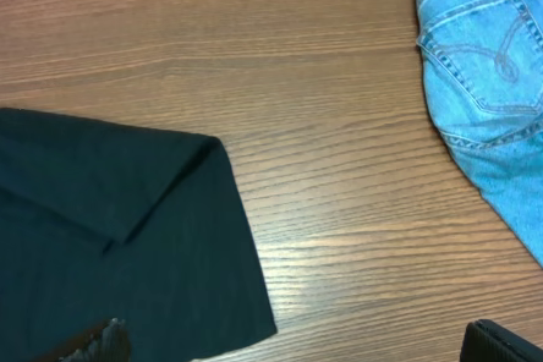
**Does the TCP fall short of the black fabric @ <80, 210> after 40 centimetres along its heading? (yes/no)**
No

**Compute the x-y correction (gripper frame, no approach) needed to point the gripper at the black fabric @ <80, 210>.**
Left by 21.5 centimetres, then down by 10.6 centimetres

